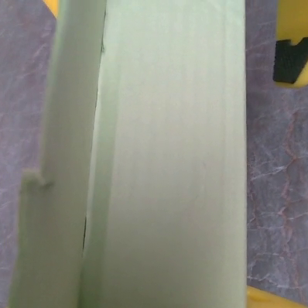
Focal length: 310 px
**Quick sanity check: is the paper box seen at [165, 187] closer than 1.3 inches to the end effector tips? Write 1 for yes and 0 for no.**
0

